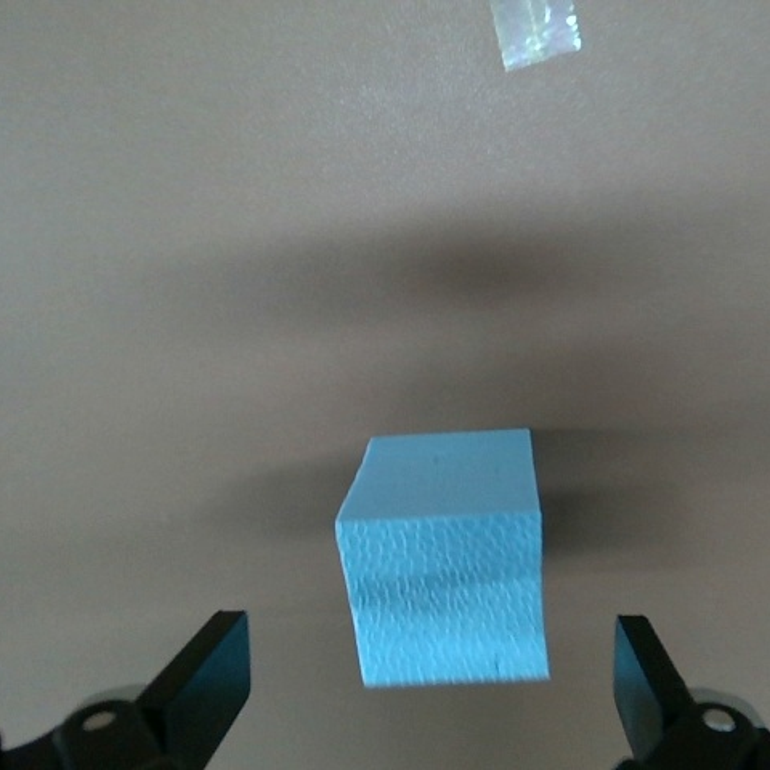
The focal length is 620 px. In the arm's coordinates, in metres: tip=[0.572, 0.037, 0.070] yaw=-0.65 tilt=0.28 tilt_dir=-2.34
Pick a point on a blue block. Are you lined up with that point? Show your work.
Blue block: at (438, 522)
Going straight down, the gripper lands at: (438, 590)
Offset right in the picture ≈ 0.001 m
Offset up in the picture ≈ 0.022 m
Picture right, in the arm's axes = (cos(yaw), sin(yaw)) = (cos(-0.65), sin(-0.65)) = (0.796, -0.605)
Picture up, in the arm's axes = (-sin(yaw), cos(yaw)) = (0.605, 0.796)
Move = offset right · picture right + offset up · picture up = 0.001 · (0.796, -0.605) + 0.022 · (0.605, 0.796) = (0.014, 0.017) m
Target = tip + move = (0.572, 0.037) + (0.014, 0.017) = (0.586, 0.054) m
Distance to move = √(0.014² + 0.017²) = 0.022 m
Lined up (within 0.02 m)? 0.022 ≥ 0.02, so no
